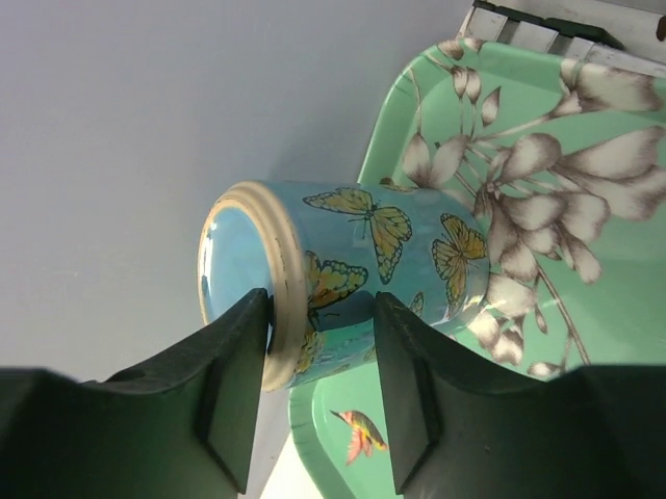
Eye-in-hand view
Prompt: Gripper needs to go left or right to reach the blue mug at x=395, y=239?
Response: Easy: right.

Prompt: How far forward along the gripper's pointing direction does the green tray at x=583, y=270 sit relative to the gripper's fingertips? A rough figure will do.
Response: 0.02 m forward.

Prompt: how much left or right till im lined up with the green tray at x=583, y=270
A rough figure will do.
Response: Probably 0.11 m to the right.

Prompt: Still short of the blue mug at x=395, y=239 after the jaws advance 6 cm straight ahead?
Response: nope

